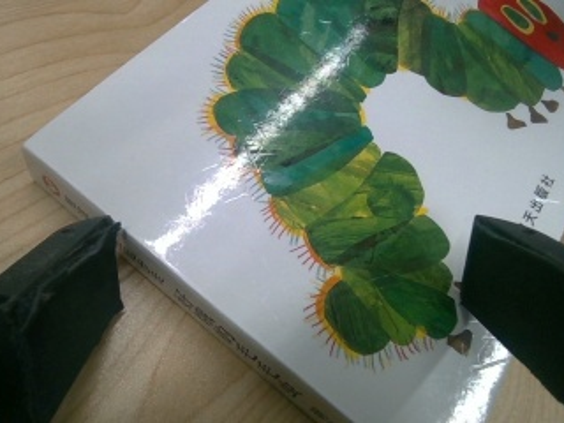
the spot at (291,312) depth value: 8.4 centimetres
depth at the spot at (349,143): 10.7 centimetres
farther target (the spot at (390,395), the spot at (6,46)): the spot at (6,46)
distance to the spot at (242,69) minus distance to the spot at (141,238): 2.6 centimetres
line length the spot at (291,312) to the spot at (148,326): 3.8 centimetres
